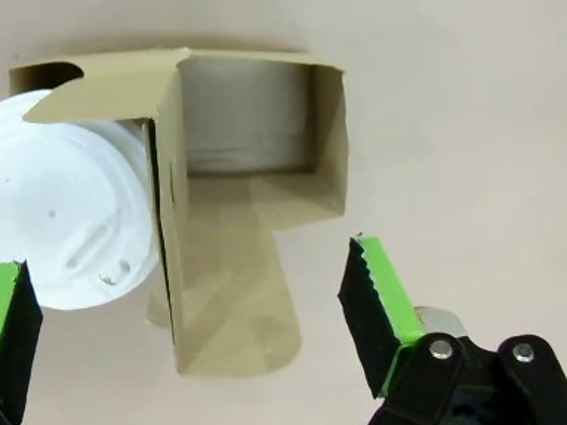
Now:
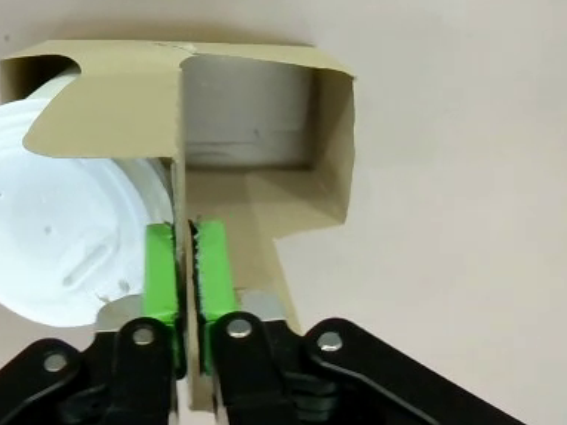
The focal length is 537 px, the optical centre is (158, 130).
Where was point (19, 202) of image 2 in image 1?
[24, 185]
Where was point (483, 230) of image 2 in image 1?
[487, 227]
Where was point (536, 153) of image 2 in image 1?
[535, 147]
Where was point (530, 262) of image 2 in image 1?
[538, 258]
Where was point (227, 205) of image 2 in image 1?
[228, 205]
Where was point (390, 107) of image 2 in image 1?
[385, 108]
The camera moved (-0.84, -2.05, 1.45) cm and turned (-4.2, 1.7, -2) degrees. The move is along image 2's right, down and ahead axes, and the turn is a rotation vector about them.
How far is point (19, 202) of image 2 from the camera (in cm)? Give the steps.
In image 1: (24, 185)
Lens distortion: small
Without the rotation = (24, 185) rotated by (4.2, -1.7, 2) degrees = (6, 141)
Parallax in y = 141 - 202 = -61 px
Pixels from centre = 141 - 130 = 11 px
Depth = (focal length * move down - pixels from centre * move ahead) / parallax = (537 * (-2.05) - 11 * 1.45) / (-61) = (-1100.85 - 15.95) / (-61) = -1116.8 / (-61) = 18.3 cm
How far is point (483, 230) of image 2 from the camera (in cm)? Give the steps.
In image 1: (487, 227)
Lens distortion: too large to triangulate
Depth by eye: about 36.9 cm
